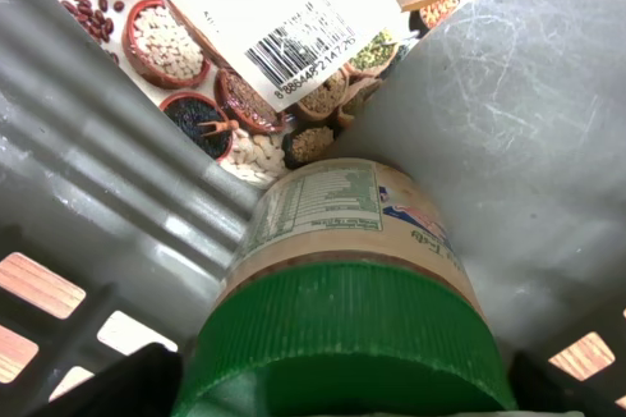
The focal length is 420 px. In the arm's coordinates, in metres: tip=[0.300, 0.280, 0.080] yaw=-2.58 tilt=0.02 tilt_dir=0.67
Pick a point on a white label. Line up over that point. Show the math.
White label: at (285, 33)
Where the gripper would land: (341, 241)
Gap right in the picture ≈ -0.012 m
Gap up in the picture ≈ 0.069 m
Picture right, in the arm's axes = (cos(yaw), sin(yaw)) = (cos(-2.58), sin(-2.58)) = (-0.846, -0.533)
Picture up, in the arm's axes = (-sin(yaw), cos(yaw)) = (0.533, -0.846)
Move = gap right * picture right + gap up * picture up = -0.012 * (-0.846, -0.533) + 0.069 * (0.533, -0.846) = (0.047, -0.052) m
Target = tip + move = (0.300, 0.280) + (0.047, -0.052) = (0.347, 0.228) m
Length of the move = sqrt(0.047^2 + (-0.052)^2) = 0.070 m
Lined up before moving (within 0.02 m)? 0.070 >= 0.02, so no
